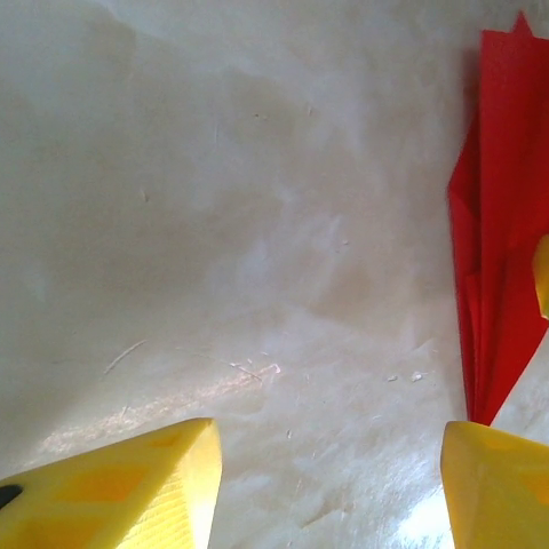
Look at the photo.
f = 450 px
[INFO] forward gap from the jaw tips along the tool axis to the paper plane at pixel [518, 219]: 12.3cm.
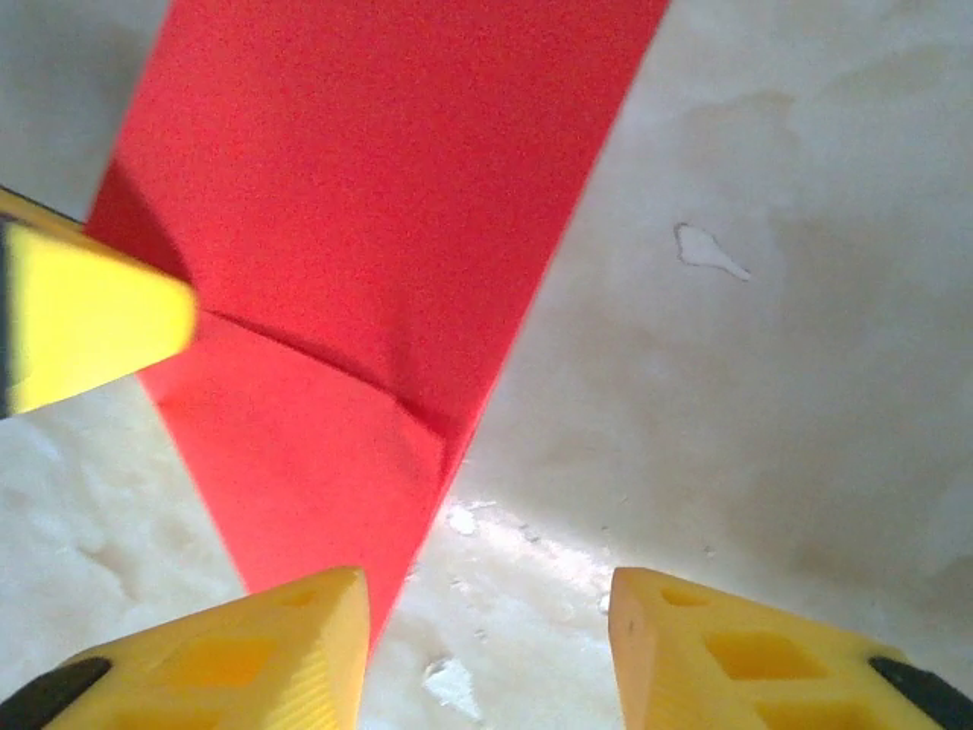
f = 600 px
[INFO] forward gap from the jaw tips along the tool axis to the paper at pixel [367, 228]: 6.4cm.
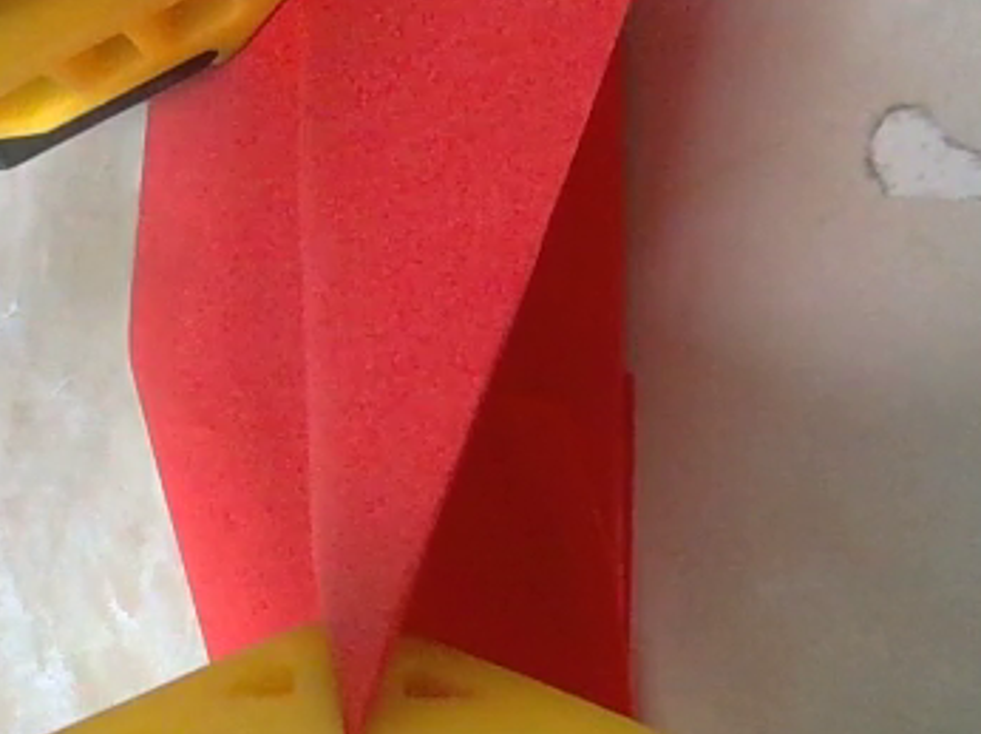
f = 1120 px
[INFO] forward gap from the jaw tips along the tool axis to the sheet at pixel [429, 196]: 2.6cm.
